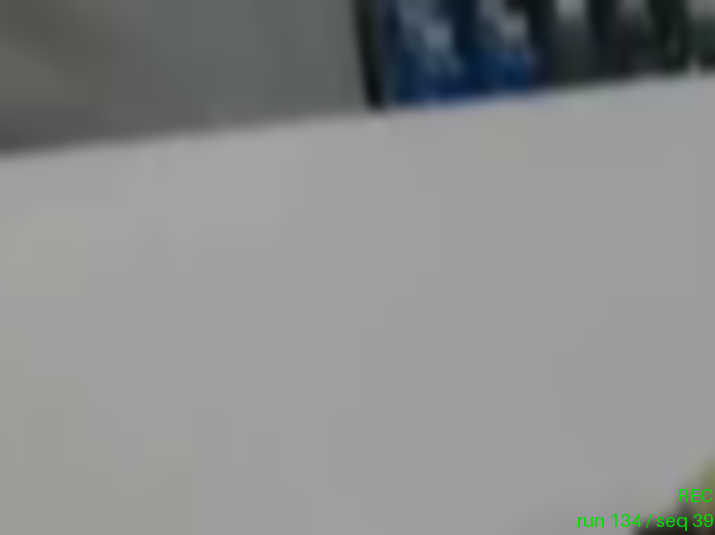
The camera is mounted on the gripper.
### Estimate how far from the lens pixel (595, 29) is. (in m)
1.21

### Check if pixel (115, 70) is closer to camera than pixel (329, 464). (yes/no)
no

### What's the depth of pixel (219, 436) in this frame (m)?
0.29

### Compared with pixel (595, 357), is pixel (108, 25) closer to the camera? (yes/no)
no

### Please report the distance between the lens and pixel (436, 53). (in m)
1.20

